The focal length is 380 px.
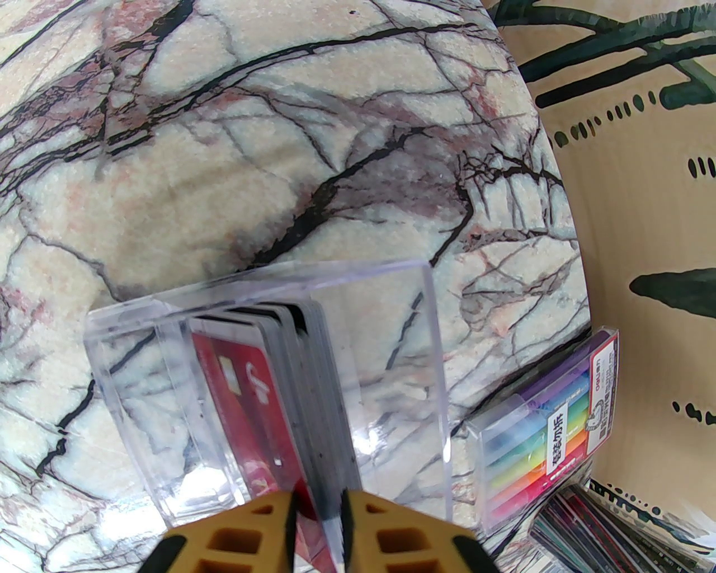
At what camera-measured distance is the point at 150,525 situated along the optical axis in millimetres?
147

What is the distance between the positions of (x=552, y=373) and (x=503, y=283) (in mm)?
68

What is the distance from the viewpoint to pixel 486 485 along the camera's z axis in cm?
18.1

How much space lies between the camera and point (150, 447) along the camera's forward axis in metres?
0.144

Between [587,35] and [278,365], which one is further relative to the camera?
[587,35]

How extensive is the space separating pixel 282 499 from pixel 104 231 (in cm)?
12.0

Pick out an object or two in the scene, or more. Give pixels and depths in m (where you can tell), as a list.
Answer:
- credit cards [314,359]: 0.089 m
- clear plastic box [392,335]
- red card [246,402]: 0.104 m

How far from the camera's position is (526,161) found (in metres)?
0.179

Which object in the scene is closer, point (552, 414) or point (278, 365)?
point (278, 365)

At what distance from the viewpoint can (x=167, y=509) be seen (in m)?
0.148

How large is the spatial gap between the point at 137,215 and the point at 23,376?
9.5 cm

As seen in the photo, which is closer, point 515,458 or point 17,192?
point 17,192

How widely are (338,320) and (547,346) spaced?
0.447ft

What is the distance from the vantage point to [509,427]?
0.176 meters

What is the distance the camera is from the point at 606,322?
24.7 centimetres

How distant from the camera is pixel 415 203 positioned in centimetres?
16.4

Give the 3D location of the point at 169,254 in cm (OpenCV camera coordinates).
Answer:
(-6.1, -1.4, 14.0)

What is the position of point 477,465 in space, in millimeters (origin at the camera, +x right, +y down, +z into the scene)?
(88, 101, 184)
